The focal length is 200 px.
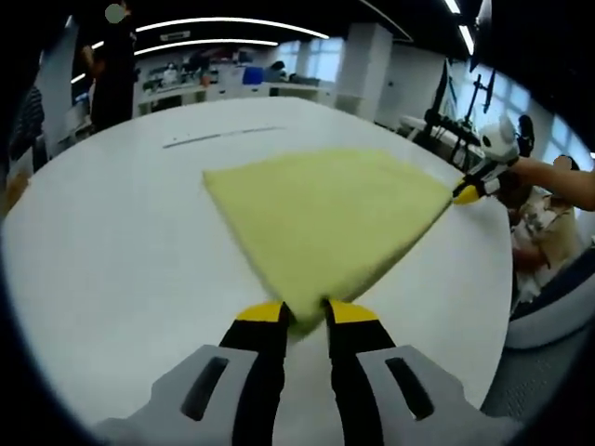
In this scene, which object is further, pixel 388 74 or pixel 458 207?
pixel 388 74

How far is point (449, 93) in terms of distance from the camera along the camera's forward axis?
52.6cm

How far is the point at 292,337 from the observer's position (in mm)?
108

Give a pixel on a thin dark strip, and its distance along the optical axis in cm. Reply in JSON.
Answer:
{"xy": [197, 139], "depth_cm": 33.6}

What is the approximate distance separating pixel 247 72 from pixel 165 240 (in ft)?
8.518

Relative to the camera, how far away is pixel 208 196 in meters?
0.203

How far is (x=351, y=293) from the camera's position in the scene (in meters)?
0.136

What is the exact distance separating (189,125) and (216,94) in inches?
73.03

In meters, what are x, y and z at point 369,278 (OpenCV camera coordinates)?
(0.052, 0.049, 0.149)

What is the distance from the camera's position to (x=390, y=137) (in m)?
0.569

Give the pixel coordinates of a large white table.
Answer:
(112,260)

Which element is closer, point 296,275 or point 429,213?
point 296,275

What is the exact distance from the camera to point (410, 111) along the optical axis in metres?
3.628

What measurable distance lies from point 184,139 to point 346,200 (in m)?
0.346

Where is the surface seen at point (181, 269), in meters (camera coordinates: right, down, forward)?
(-0.098, 0.041, 0.130)

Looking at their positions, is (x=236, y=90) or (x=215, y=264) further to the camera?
(x=236, y=90)

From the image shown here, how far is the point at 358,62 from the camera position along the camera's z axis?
3.170m

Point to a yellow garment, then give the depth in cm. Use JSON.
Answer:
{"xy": [325, 214], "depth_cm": 19.9}

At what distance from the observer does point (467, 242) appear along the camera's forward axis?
8.15 inches

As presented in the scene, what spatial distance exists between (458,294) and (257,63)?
6.134m
